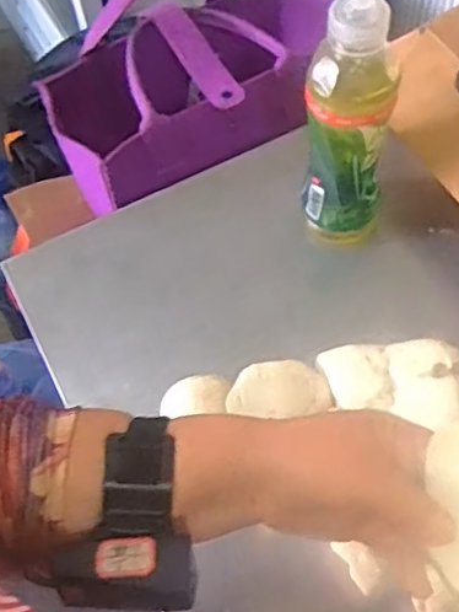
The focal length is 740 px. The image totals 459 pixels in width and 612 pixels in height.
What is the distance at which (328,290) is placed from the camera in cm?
66.8

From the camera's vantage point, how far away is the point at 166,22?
80.8 cm

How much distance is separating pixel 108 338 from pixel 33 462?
0.29 meters

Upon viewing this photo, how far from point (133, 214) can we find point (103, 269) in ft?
0.22

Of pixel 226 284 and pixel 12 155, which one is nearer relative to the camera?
pixel 226 284

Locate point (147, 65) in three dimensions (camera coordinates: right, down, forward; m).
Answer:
(-0.093, -0.273, 0.879)

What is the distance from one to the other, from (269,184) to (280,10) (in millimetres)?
281

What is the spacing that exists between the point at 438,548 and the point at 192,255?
16.20 inches

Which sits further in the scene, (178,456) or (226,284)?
(226,284)

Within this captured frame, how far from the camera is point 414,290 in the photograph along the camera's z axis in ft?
2.13

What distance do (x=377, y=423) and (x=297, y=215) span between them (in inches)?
13.90

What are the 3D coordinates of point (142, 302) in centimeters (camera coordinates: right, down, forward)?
(-7.8, -0.2, 67.2)

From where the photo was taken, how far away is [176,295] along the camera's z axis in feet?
2.22

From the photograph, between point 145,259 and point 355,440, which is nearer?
point 355,440

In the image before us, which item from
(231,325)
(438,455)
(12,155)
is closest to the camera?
(438,455)

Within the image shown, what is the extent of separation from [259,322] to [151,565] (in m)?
0.34

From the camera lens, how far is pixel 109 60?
0.85 metres

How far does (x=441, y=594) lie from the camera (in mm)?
475

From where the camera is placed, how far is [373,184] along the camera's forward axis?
25.04 inches

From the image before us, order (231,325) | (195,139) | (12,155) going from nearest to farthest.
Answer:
(231,325)
(195,139)
(12,155)

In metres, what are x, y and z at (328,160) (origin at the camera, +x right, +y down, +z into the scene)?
(0.082, -0.120, 0.624)

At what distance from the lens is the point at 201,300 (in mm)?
677

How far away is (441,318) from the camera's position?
631mm
